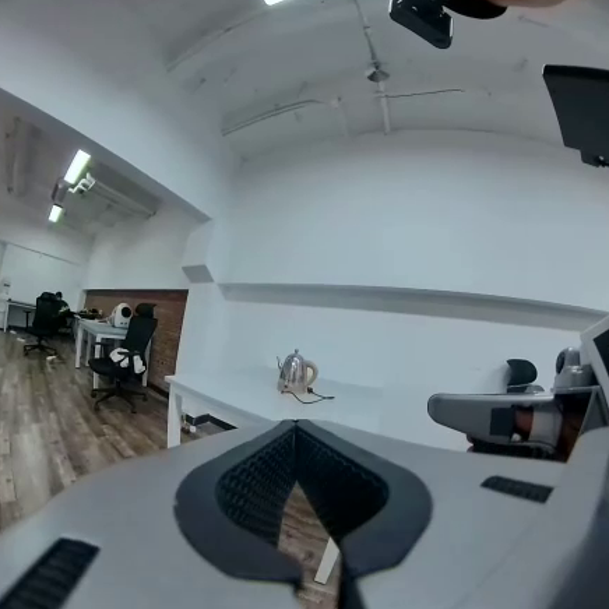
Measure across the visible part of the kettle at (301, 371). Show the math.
Actual size ~ 20.9 cm
Edges: (280, 371), (317, 371)
Apparent size = 317 - 280 = 37 px
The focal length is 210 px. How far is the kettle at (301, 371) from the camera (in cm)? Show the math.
Depth = focal length * actual size / apparent size = 210 * 20.9 / 37 = 118.6 cm
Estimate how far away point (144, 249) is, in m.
2.909
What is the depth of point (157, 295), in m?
2.710
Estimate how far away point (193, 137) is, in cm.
153.0
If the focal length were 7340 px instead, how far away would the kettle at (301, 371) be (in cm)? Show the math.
Depth = focal length * actual size / apparent size = 7340 * 20.9 / 37 = 4146.1 cm
